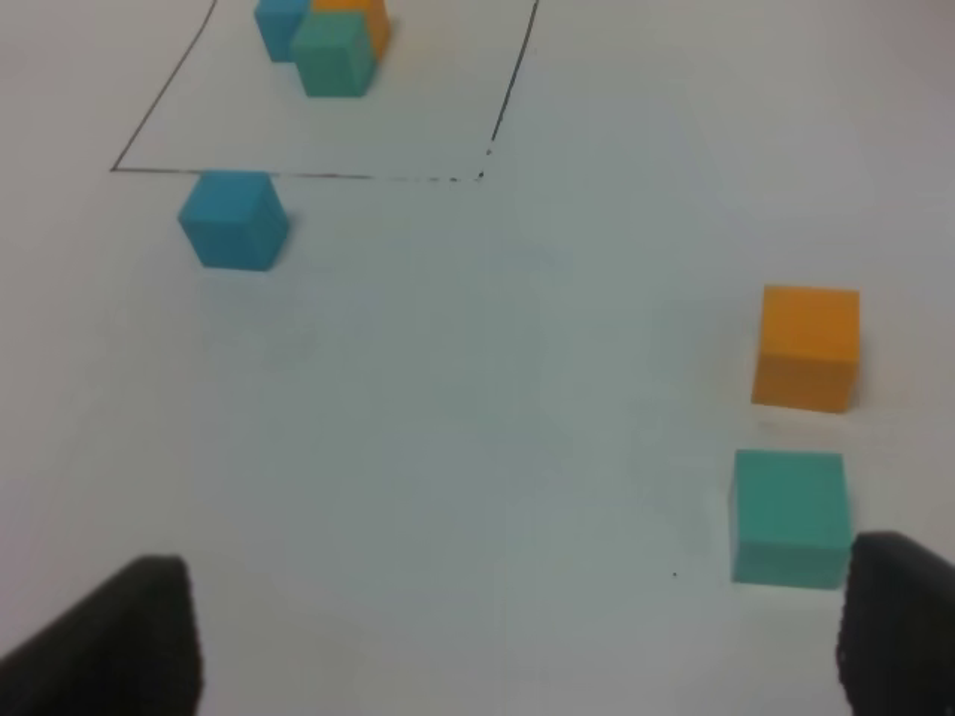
How much jaw opening does the blue cube at (233, 218) require?
Somewhere near 6.1 centimetres.
Estimate the distance that separates the blue cube at (233, 218) and the teal cube at (790, 518).
My estimate is 31.2 centimetres.
Tell me which of the orange cube at (808, 345) and the blue cube at (233, 218) is more distant from the lens.
The blue cube is further.
